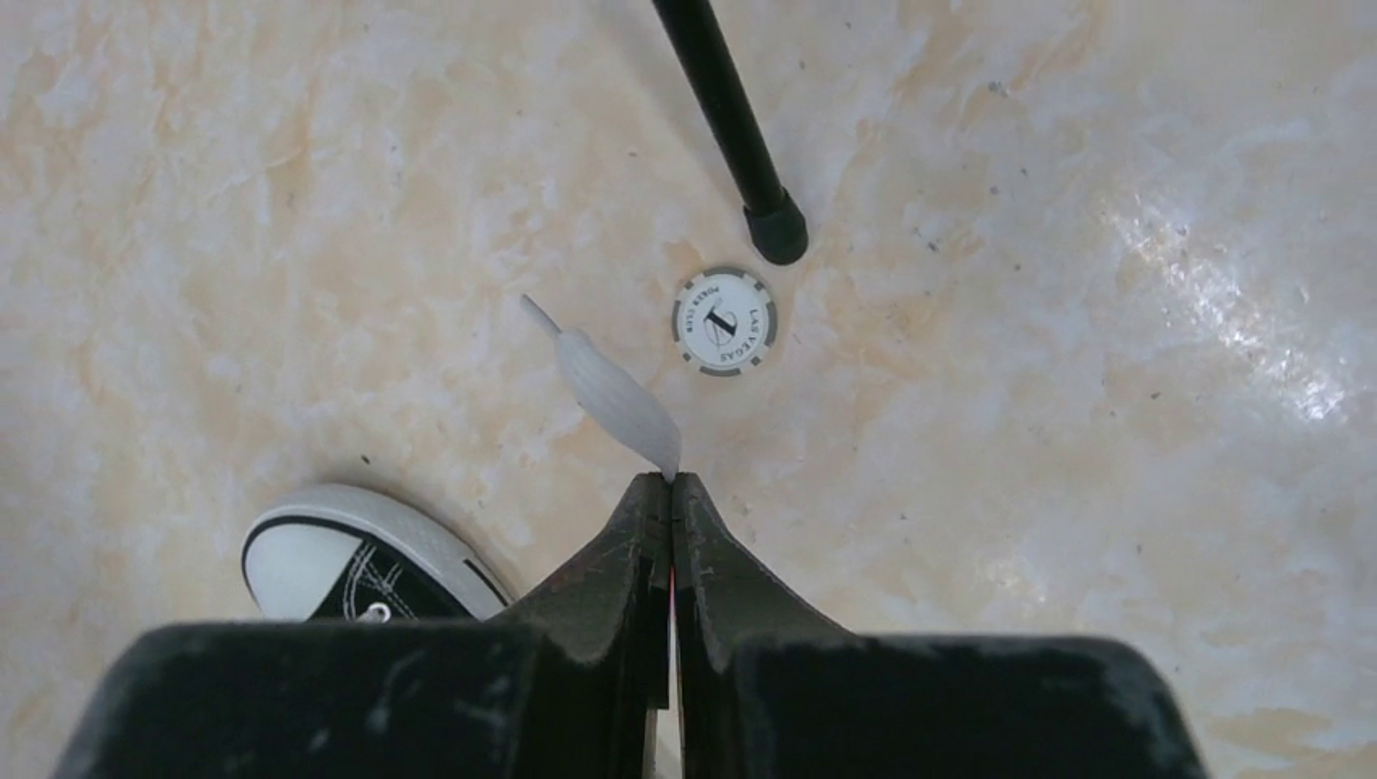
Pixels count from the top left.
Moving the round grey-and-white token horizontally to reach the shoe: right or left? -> left
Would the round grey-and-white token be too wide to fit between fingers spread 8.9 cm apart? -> no
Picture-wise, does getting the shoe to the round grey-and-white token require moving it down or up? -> up
